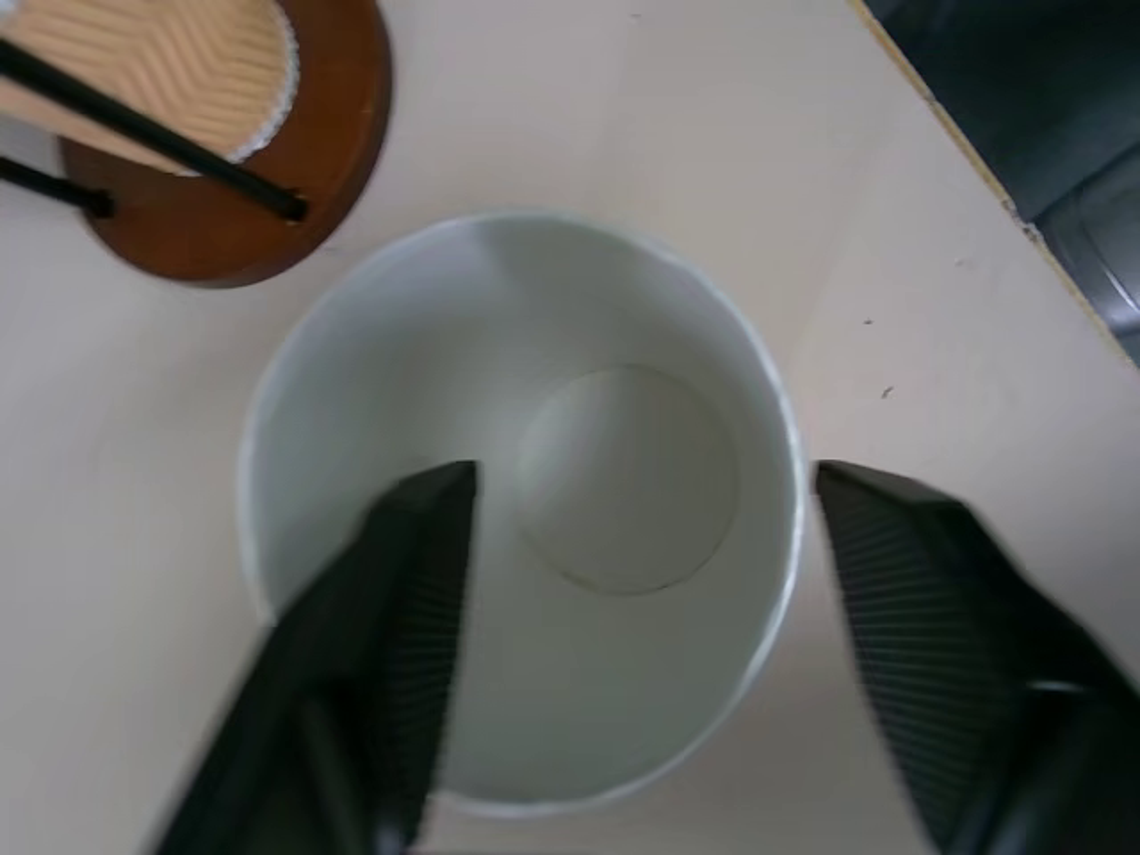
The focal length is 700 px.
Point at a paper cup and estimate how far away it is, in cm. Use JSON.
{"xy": [547, 348], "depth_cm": 14.5}
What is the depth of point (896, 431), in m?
0.160
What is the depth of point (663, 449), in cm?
16.4
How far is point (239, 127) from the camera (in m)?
0.170
